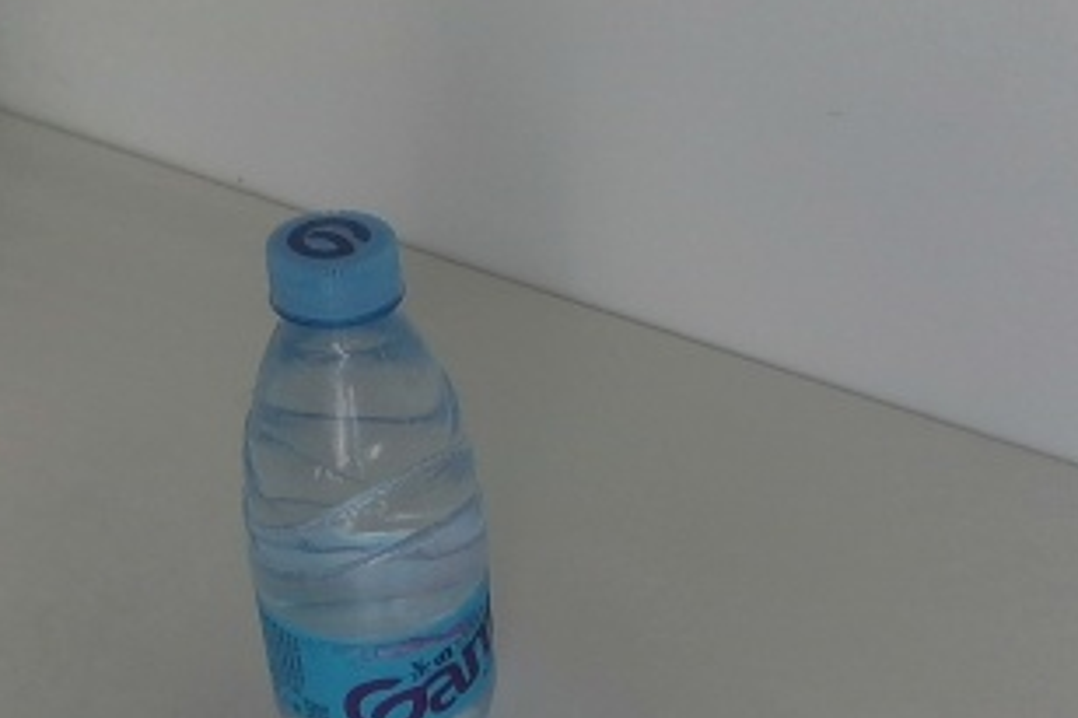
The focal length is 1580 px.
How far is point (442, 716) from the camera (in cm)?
44.0
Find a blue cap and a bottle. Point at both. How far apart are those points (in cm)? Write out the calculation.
Blue cap: at (330, 253), depth ≈ 37.1 cm
Bottle: at (362, 499), depth ≈ 38.9 cm
Difference in the image plane ≈ 5.8 cm
Depth difference = 38.9 − 37.1 = 1.8 cm
Distance = √(difference in the image plane² + depth difference²) = √(5.8² + 1.8²) = 6.1 cm
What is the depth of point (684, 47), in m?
0.555
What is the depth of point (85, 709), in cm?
48.9
